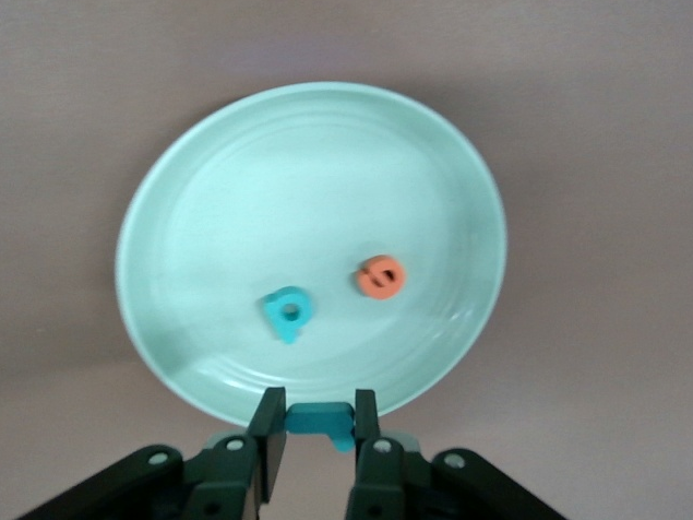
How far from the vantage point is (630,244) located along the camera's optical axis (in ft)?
0.920

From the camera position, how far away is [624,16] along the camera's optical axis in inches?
8.53

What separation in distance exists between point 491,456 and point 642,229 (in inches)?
8.18

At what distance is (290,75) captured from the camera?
7.72 inches

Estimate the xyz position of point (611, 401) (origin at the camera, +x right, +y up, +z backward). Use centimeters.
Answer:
(22.1, -11.8, -34.6)

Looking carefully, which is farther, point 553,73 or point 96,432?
point 96,432

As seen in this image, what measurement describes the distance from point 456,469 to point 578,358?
0.260 metres

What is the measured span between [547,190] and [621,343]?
0.156 meters

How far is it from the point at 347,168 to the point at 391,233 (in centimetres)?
4.5

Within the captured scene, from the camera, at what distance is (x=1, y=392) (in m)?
0.233

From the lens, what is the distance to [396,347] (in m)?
0.266

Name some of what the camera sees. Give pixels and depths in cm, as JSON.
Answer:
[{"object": "green plate", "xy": [217, 192], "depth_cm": 20.4}]

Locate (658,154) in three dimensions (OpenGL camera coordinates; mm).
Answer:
(192, 65, -256)

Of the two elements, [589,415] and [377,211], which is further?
[589,415]

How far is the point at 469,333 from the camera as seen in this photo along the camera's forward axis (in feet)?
0.833

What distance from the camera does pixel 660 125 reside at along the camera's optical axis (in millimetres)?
248

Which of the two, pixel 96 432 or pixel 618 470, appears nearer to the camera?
pixel 96 432

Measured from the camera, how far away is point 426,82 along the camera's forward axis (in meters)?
0.210
